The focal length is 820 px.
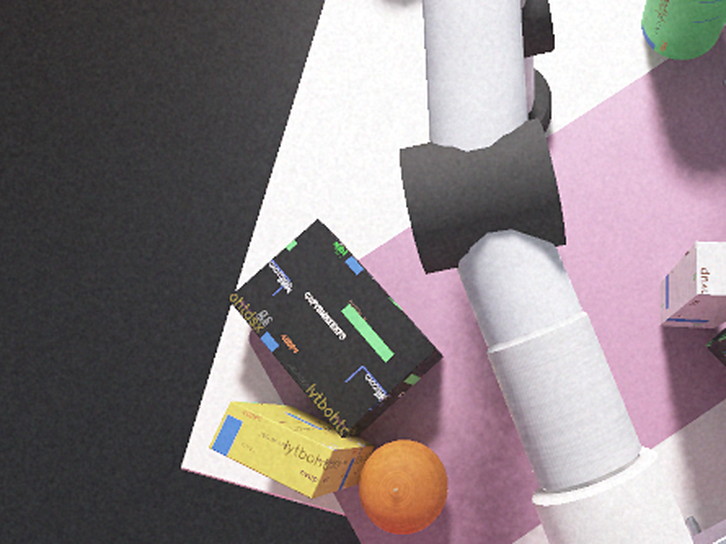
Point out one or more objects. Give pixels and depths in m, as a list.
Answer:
- box (335, 330): 0.740 m

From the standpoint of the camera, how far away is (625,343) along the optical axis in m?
0.750

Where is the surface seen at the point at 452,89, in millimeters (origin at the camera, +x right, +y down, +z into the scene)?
(44, -89, 391)

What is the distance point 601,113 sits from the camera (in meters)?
0.794

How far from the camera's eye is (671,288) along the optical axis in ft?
2.241

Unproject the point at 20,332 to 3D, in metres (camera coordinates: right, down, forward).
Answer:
(-0.660, 0.113, 1.693)

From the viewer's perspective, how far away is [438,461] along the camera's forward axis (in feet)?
2.376

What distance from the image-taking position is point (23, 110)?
5.866 feet

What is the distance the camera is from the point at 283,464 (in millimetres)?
630

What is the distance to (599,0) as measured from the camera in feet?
2.676

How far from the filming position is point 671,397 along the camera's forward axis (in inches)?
28.88
